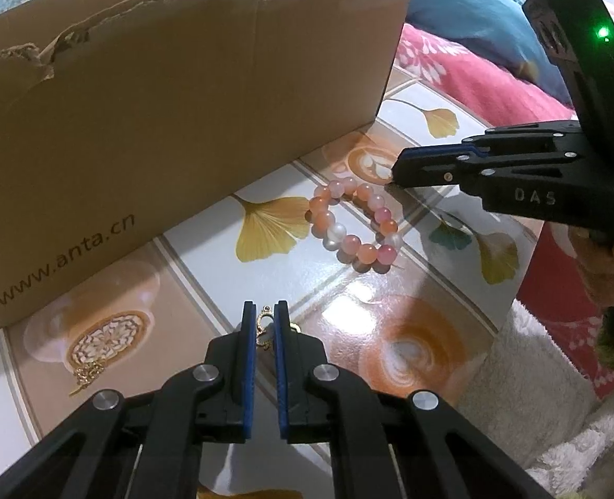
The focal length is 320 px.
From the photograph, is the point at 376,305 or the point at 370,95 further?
the point at 370,95

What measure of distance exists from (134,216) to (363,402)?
0.115m

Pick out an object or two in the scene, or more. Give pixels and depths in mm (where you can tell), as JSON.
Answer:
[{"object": "box", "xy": [138, 130], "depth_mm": 96}, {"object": "gold chain", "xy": [89, 372]}, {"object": "gold clasp", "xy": [263, 329]}, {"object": "bead bracelet", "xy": [354, 226]}]

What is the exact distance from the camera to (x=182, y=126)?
111 millimetres

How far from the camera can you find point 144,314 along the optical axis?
0.121m

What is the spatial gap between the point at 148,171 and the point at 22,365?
0.106 meters

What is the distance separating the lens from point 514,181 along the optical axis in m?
0.115

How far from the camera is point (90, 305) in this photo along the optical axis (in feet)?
0.386

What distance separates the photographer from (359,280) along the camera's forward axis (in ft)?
0.490

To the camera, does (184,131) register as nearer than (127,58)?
No

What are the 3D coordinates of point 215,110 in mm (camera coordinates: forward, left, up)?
(117, 36, 56)

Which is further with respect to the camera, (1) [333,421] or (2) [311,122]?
(2) [311,122]

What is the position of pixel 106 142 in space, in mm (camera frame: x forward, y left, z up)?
(89, 67, 36)

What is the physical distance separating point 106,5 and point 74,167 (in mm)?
230

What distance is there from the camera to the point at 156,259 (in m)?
0.138

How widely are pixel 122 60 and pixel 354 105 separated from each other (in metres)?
0.160

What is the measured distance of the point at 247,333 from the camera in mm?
96

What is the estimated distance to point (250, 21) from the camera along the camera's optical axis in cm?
9.6
